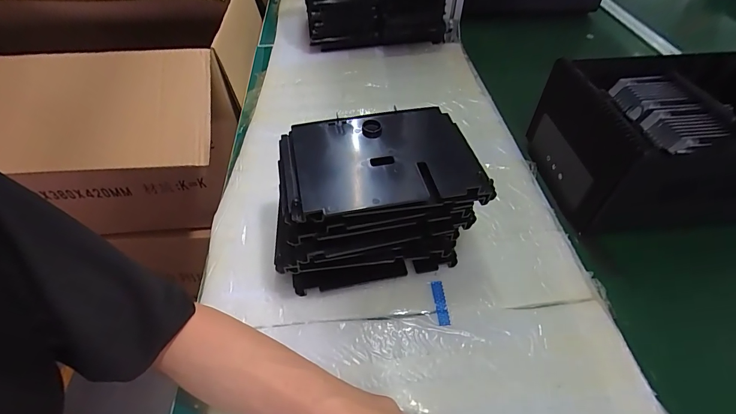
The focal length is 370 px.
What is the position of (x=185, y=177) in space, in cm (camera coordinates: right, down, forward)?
(-36.6, -5.9, 73.5)

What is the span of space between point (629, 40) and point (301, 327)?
1069 mm

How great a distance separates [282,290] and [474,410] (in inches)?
8.74

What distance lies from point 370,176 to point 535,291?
0.712 ft

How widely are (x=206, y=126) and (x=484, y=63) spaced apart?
2.431 feet

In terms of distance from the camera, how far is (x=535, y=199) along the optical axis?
0.482 meters

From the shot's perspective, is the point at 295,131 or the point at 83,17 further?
the point at 83,17

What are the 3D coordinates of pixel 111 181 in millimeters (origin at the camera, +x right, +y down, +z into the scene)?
(-505, -50, 721)

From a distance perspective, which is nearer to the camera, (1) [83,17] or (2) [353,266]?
(2) [353,266]

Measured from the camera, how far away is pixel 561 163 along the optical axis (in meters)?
0.484

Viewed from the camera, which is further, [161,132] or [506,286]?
[161,132]

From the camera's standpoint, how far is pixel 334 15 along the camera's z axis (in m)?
0.714

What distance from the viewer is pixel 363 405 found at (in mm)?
288

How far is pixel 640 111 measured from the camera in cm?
44.5

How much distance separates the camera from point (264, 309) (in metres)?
0.392

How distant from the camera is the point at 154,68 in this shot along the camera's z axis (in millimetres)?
559

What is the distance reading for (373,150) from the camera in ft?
1.199

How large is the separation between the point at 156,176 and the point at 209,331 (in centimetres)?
51.9

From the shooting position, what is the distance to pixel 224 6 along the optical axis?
714mm

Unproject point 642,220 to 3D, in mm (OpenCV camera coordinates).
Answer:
(319, 16, 426)

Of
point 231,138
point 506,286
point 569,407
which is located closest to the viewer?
point 569,407

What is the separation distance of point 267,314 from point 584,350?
0.316 m

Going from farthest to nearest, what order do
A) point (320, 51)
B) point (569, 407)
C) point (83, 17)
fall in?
point (83, 17), point (320, 51), point (569, 407)
